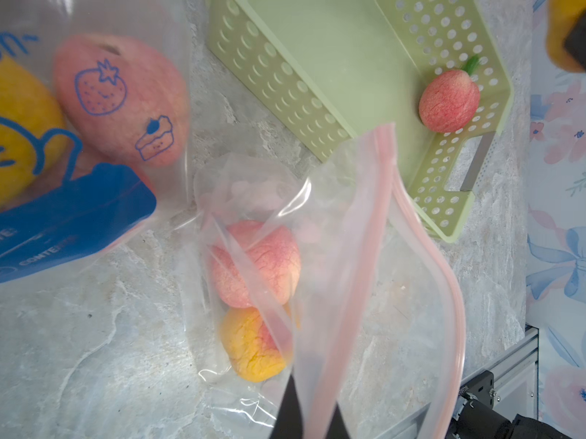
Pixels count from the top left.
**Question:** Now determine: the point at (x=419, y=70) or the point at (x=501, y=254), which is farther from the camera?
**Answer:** the point at (x=501, y=254)

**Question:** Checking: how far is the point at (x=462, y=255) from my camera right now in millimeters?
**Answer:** 376 millimetres

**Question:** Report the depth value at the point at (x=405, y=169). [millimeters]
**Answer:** 323 millimetres

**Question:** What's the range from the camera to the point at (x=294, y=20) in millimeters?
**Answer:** 245 millimetres

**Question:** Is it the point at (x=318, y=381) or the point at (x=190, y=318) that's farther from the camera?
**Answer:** the point at (x=190, y=318)

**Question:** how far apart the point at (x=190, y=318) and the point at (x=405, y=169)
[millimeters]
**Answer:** 299 millimetres

